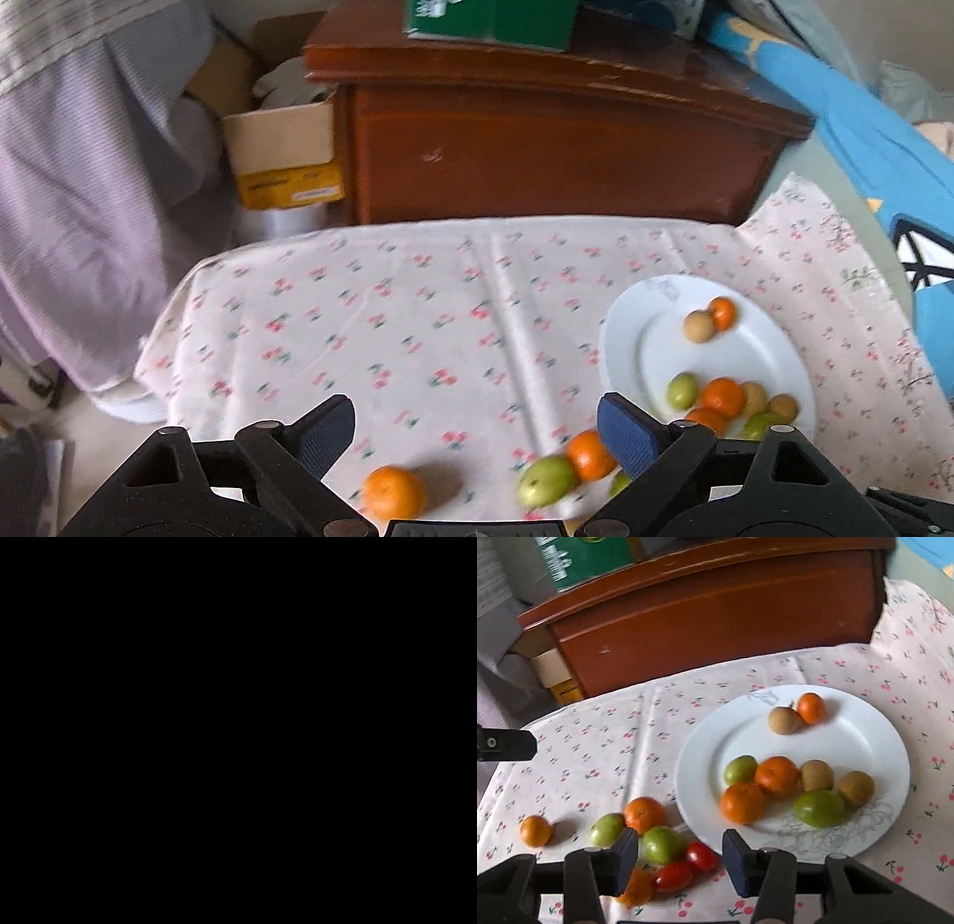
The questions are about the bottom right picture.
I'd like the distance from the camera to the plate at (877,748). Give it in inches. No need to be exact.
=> Around 10 in.
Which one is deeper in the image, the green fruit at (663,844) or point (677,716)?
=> Looks like point (677,716).
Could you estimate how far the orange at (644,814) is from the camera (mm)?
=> Somewhere near 238 mm.
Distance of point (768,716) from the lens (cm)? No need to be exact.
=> Somewhere near 30 cm.
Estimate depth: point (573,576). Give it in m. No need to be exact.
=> Close to 0.32 m.
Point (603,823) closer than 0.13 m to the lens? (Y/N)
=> N
